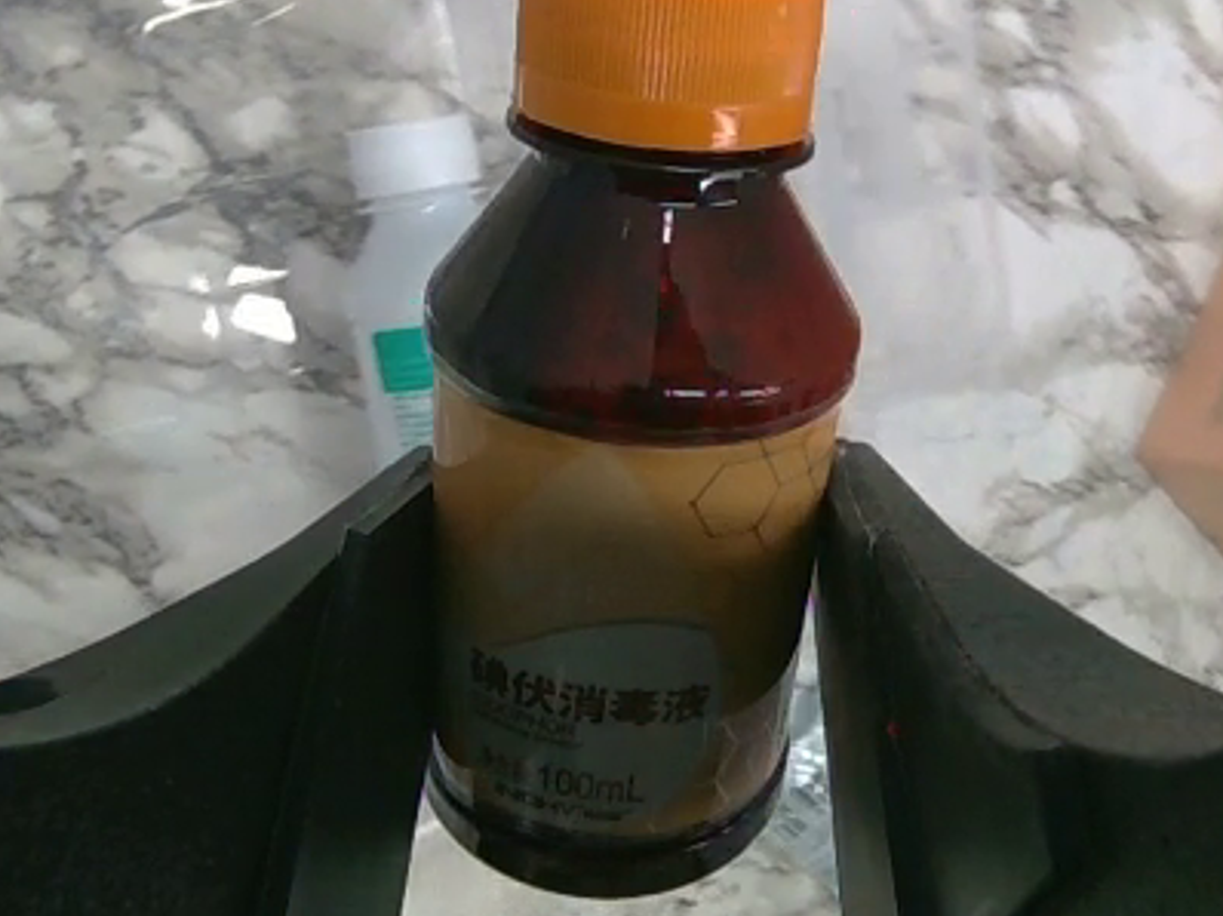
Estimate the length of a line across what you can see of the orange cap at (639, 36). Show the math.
Physical span ≈ 2.7 cm
Edge pixels: (516, 26), (816, 51)
Apparent span = √((816 - 516)² + (51 - 26)²) = 301 px
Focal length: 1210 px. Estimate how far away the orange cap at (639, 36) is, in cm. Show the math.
Distance from the camera = focal length × physical span / apparent span = 1210 × 2.7 / 301 = 10.9 cm
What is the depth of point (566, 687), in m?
0.116
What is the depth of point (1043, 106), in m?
0.440
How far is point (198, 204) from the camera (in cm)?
27.5
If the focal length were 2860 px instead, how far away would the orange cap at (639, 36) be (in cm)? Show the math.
Distance from the camera = focal length × physical span / apparent span = 2860 × 2.7 / 301 = 25.7 cm
